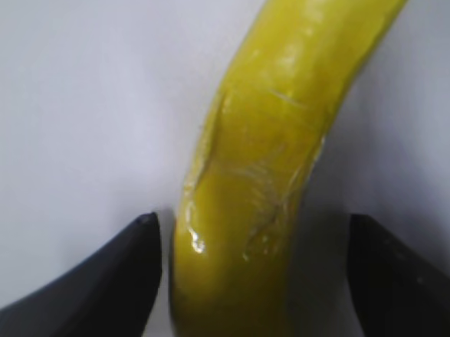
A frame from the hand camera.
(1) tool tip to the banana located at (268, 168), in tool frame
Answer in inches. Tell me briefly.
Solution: Estimate: 0.1 in right, 1.3 in up and 0.6 in back.
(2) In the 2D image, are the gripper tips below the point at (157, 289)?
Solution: No.
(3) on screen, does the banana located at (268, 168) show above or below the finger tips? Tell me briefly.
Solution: In the photo, the banana located at (268, 168) is above the finger tips.
